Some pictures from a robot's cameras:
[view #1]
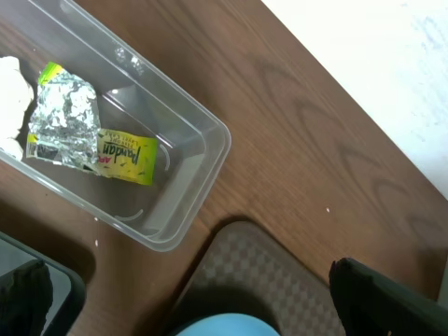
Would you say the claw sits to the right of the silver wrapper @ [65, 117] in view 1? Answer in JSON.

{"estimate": true}

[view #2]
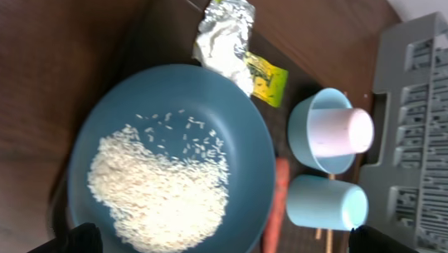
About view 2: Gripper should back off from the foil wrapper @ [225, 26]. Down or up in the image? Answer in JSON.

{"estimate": "down"}

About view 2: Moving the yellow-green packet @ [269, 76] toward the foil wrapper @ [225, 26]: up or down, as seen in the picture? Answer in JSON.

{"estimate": "up"}

